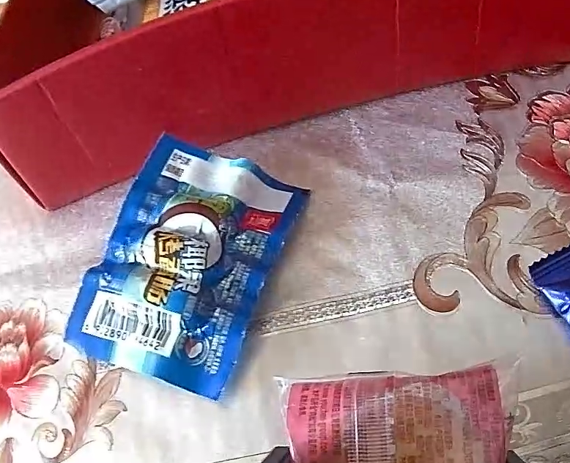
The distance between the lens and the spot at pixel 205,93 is 20.7cm.
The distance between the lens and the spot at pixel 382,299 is 17.9cm.
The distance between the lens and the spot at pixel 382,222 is 19.6cm.
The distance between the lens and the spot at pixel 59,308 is 20.4cm.
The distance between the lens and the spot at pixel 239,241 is 19.1cm.
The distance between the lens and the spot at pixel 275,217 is 20.0cm.
